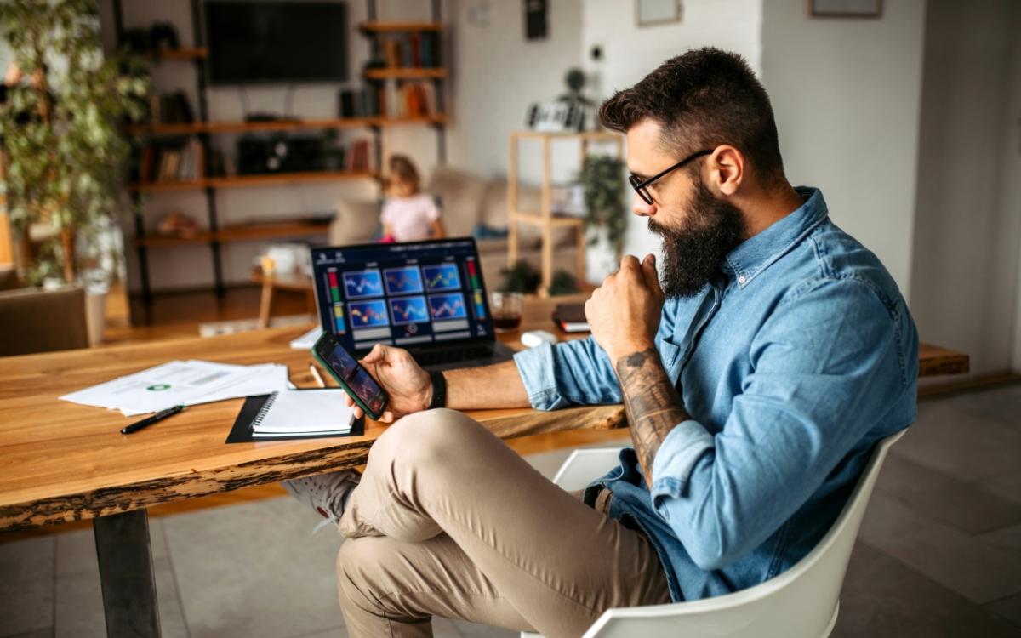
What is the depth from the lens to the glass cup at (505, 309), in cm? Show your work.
Edges: (504, 292), (504, 332)
Actual size across the view ≈ 9.2 cm
Size in the image = 332 - 292 = 40 px
Focal length ≈ 880 px
Distance = focal length * actual size / size in the image = 880 * 9.2 / 40 = 202.4 cm
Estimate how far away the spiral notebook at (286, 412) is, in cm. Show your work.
Edges: (229, 432), (364, 424)
Actual size across the view ≈ 22.7 cm
Size in the image = sqrt((364 - 229)^2 + (432 - 424)^2) = 135 px
Distance = focal length * actual size / size in the image = 880 * 22.7 / 135 = 148.0 cm
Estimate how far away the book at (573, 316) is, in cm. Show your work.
Edges: (551, 318), (586, 318)
Actual size across the view ≈ 8.1 cm
Size in the image = 586 - 551 = 35 px
Distance = focal length * actual size / size in the image = 880 * 8.1 / 35 = 203.7 cm
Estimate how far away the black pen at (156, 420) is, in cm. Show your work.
Edges: (121, 433), (184, 405)
Actual size across the view ≈ 11.5 cm
Size in the image = sqrt((184 - 121)^2 + (433 - 405)^2) = 69 px
Distance = focal length * actual size / size in the image = 880 * 11.5 / 69 = 146.7 cm
